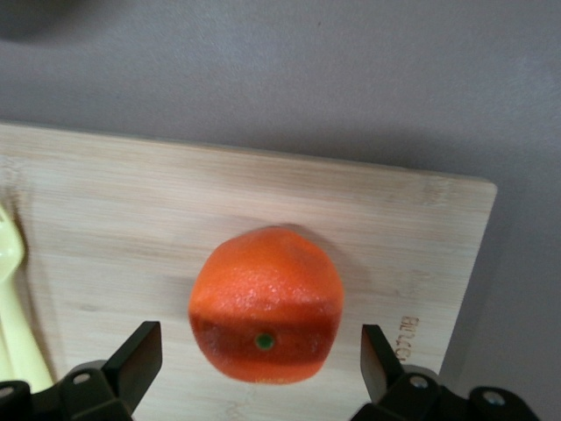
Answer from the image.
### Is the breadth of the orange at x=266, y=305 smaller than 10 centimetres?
yes

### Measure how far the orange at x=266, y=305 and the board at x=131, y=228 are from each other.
It comes to 9.8 centimetres.

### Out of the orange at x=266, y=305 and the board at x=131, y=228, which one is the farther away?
The farther one is the board.

